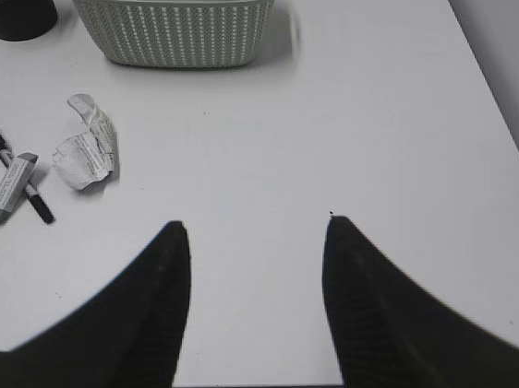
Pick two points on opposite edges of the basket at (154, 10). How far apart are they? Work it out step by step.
Actual size ≈ 18.3 cm
Edge pixels: (78, 11), (271, 11)
Size in the image = 271 - 78 = 193 px
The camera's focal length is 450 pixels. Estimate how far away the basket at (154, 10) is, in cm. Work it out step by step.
Distance from the camera = focal length × actual size / size in the image = 450 × 18.3 / 193 = 42.7 cm
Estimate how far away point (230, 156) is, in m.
0.416
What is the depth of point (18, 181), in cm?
37.3
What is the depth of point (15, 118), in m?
0.437
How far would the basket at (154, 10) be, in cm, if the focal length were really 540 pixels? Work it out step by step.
Distance from the camera = focal length × actual size / size in the image = 540 × 18.3 / 193 = 51.2 cm
